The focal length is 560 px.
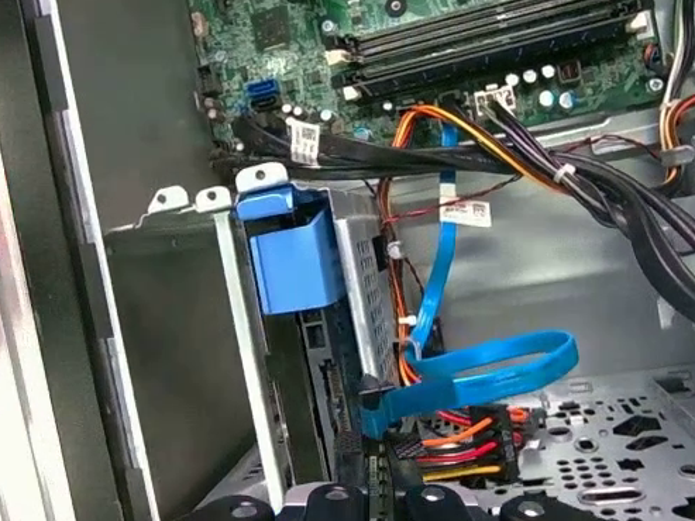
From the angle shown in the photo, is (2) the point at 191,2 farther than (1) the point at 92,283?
Yes

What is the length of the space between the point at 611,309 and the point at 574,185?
10.5 cm

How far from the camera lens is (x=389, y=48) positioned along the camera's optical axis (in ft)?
0.968

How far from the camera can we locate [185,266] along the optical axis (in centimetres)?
28.0

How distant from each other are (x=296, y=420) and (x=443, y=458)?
0.161 feet

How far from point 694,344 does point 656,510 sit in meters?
0.136

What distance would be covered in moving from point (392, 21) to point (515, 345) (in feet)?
0.633

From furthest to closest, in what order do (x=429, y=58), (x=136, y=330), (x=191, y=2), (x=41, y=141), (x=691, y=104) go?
(x=191, y=2) → (x=429, y=58) → (x=691, y=104) → (x=136, y=330) → (x=41, y=141)

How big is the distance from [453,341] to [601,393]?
0.084 metres

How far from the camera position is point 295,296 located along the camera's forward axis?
18.0 centimetres

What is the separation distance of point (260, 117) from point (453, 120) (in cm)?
10.1

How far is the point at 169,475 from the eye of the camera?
22.3 cm

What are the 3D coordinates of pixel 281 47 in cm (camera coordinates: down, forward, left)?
(-12.2, 31.6, 3.8)

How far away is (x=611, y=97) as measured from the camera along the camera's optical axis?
0.283 meters

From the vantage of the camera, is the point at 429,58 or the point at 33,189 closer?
the point at 33,189

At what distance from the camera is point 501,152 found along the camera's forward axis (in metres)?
0.245

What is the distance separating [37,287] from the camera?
0.592 feet

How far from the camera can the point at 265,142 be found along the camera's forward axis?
260 millimetres

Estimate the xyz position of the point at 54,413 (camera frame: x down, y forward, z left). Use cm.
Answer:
(5.0, 18.3, 9.7)

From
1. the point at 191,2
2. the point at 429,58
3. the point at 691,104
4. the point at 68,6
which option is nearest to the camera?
the point at 68,6

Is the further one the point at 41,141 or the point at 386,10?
the point at 386,10

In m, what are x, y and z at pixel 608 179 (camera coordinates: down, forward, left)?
(-0.034, 0.231, -0.108)

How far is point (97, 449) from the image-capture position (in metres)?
0.182
